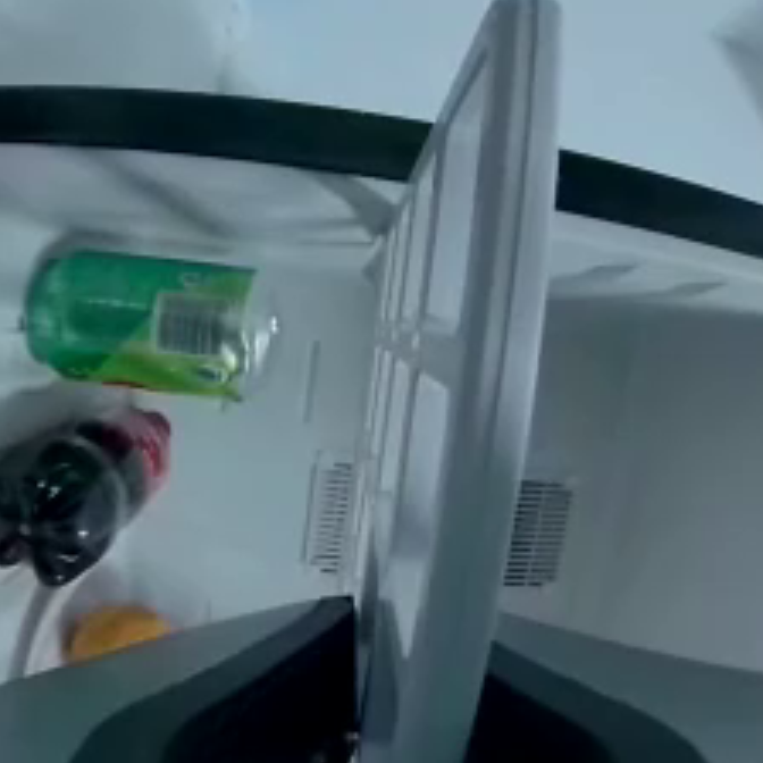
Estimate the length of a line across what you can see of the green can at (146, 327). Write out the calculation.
Physical size ~ 5.9 cm
Edge pixels: (137, 388), (158, 257)
Apparent size = sqrt((158 - 137)**2 + (388 - 257)**2) = 133 px
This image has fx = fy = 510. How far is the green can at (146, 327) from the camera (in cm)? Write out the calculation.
Distance from the camera = focal length * physical size / apparent size = 510 * 5.9 / 133 = 22.6 cm
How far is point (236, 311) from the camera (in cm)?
21.3
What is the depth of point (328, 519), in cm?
36.4
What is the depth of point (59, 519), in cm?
17.7
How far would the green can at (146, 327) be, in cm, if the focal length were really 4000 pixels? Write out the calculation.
Distance from the camera = focal length * physical size / apparent size = 4000 * 5.9 / 133 = 177.4 cm
